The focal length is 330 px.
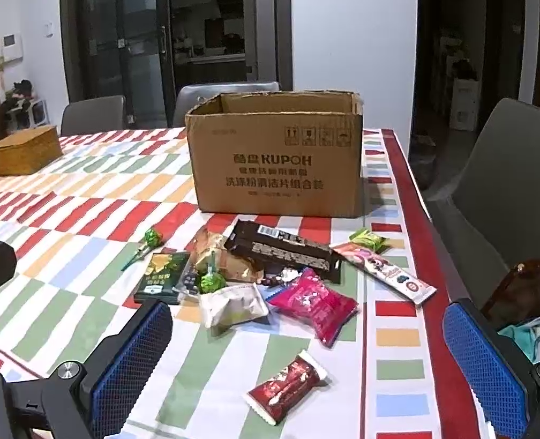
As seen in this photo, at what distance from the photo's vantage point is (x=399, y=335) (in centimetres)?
27.5

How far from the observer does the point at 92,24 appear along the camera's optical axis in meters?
1.687

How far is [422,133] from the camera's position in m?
2.870

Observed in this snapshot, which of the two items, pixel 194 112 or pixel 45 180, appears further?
pixel 45 180

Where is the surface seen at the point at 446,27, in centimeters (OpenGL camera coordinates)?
(213.5, 238.7, -315.7)

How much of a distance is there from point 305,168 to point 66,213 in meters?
0.442

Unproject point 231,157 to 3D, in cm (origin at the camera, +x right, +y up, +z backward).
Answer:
(-5.2, 8.2, -43.2)

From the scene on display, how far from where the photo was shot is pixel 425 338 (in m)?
0.266

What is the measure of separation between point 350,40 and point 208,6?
2859 mm

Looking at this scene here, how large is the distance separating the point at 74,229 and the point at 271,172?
0.339 m

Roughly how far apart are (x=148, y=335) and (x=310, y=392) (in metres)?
0.186

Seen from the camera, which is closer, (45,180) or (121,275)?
(121,275)

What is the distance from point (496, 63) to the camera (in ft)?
8.197

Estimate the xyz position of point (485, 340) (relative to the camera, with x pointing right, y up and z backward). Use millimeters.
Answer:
(59, -35, -73)

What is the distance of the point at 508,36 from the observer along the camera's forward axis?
2093 mm

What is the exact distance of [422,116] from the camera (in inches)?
134.07

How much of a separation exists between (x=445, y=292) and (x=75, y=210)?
23.34 inches

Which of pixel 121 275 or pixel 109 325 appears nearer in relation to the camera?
pixel 109 325

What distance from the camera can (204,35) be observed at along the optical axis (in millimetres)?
3568

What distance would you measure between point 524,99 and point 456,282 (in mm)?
2572

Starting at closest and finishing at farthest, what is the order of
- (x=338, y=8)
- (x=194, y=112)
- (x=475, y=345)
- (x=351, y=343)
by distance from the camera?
(x=475, y=345)
(x=351, y=343)
(x=194, y=112)
(x=338, y=8)

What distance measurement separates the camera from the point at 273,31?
1504 millimetres

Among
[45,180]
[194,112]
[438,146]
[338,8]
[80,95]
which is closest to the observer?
[194,112]
